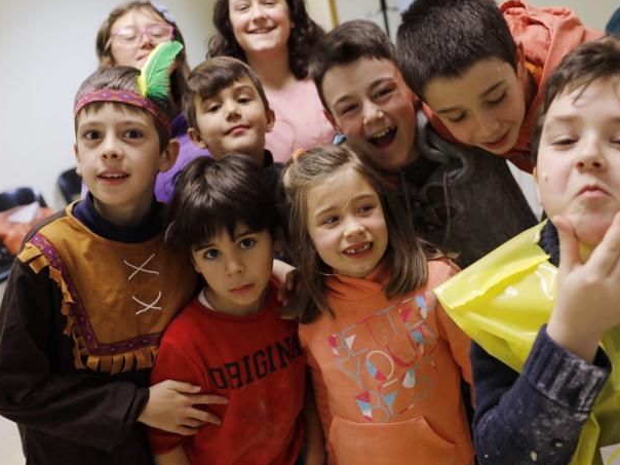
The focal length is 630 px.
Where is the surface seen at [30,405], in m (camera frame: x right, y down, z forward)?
(-0.52, 0.32, 1.22)

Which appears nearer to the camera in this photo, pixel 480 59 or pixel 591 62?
pixel 591 62

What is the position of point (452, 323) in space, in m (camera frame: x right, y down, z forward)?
(0.26, 0.17, 1.17)

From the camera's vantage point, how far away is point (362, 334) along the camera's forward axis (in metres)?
1.20

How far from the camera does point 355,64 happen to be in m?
1.30

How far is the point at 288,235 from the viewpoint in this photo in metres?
1.28

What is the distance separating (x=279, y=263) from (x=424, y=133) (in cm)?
43

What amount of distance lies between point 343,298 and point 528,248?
43 centimetres

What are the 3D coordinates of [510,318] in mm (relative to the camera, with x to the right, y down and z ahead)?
(256, 109, 811)

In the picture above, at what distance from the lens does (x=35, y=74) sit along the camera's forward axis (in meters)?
4.83

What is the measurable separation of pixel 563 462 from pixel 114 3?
568 centimetres

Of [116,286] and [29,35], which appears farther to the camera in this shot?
[29,35]

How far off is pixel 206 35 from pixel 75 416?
5.84 m

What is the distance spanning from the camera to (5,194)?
4503mm

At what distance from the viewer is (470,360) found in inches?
35.1

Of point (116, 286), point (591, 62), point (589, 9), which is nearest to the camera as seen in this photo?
point (591, 62)

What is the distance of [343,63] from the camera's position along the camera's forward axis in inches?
51.5

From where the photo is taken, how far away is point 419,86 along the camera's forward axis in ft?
3.74

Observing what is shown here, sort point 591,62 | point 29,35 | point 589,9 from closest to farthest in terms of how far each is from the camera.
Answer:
point 591,62 < point 589,9 < point 29,35

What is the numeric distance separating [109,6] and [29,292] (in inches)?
193

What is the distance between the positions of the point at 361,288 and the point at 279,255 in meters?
0.33

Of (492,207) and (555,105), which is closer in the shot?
(555,105)

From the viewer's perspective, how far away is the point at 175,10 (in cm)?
610
